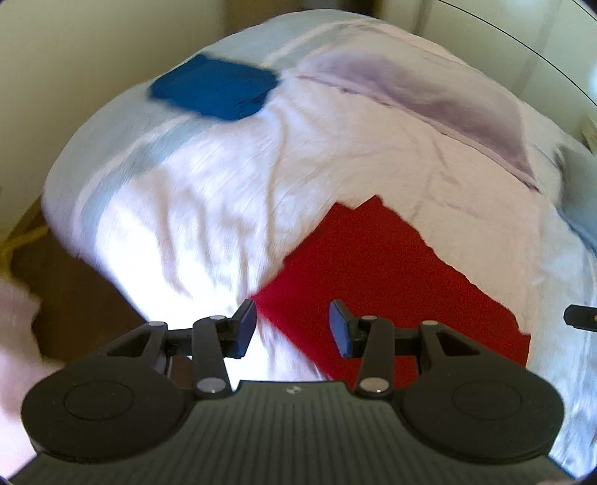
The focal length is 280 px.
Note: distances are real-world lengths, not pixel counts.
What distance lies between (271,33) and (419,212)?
786 millimetres

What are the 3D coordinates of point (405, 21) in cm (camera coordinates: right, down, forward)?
(82.2, -160.9, 142.2)

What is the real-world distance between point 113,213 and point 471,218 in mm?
663

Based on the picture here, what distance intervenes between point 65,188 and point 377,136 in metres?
0.683

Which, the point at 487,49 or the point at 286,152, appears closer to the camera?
the point at 286,152

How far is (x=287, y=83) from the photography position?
0.646m

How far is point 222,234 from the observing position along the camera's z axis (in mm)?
417

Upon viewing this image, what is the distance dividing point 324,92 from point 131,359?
71.7 cm

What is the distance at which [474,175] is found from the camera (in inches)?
21.44

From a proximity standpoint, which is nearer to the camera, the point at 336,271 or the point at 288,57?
the point at 336,271

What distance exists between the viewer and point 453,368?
0.062 meters

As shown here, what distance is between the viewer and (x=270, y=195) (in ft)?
1.502

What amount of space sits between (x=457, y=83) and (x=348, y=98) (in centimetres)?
32.3

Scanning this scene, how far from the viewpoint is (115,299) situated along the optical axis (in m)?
0.898

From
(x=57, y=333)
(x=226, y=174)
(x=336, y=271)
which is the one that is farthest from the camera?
(x=57, y=333)

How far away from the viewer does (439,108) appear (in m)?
0.595

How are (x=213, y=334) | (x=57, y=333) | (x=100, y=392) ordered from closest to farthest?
(x=100, y=392) < (x=213, y=334) < (x=57, y=333)

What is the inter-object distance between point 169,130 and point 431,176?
22.10 inches

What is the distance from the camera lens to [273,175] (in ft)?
1.598

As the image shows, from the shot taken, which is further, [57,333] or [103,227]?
[57,333]

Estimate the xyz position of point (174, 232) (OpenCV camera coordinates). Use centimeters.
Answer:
(-18.0, -1.9, 41.0)

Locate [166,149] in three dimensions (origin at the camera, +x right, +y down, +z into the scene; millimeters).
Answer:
(-244, -185, 490)

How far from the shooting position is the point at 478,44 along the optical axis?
1.263 meters
